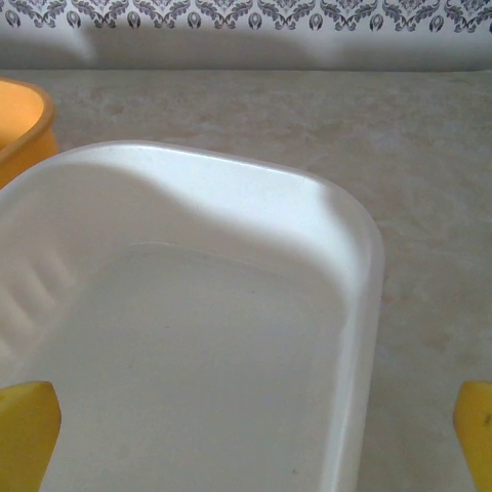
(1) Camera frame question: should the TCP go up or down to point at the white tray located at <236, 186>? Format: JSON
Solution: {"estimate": "up"}
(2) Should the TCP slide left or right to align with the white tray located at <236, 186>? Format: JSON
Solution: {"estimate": "left"}
